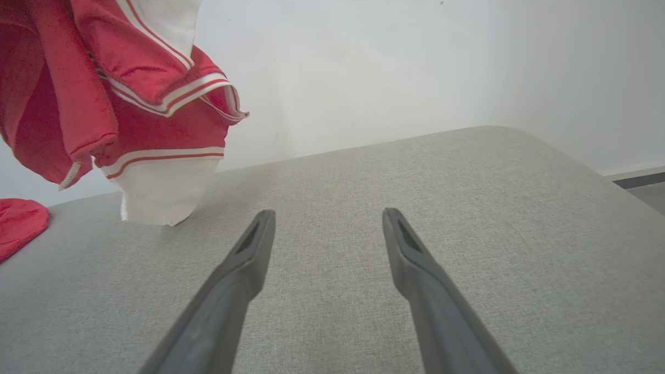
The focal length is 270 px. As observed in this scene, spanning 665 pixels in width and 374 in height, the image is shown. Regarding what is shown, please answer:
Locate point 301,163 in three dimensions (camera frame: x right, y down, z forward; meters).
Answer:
(-0.055, -0.042, 0.480)

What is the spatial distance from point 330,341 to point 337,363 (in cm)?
1.7

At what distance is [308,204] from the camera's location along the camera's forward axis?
349 mm

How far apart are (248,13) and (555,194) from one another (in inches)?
23.40

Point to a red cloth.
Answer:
(13, 225)

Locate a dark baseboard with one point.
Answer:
[652,177]

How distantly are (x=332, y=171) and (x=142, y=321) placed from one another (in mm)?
296

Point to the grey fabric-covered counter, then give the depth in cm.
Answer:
[479,238], 25.5 cm

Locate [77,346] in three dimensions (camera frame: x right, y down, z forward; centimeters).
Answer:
(-24.1, 15.0, 23.1)

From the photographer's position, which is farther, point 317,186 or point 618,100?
point 618,100

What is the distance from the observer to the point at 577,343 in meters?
0.166

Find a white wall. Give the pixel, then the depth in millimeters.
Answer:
(371, 63), 586 millimeters

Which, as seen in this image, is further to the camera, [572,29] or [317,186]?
[572,29]

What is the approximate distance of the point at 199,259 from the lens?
0.296m

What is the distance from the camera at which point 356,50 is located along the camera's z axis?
57.4cm

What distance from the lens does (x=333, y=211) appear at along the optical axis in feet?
1.074

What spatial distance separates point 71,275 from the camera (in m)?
0.313

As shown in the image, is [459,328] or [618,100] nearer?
[459,328]

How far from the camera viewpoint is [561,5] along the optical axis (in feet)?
1.725

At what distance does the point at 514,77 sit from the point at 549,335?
1.981 ft

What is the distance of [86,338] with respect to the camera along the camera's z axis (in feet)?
0.780
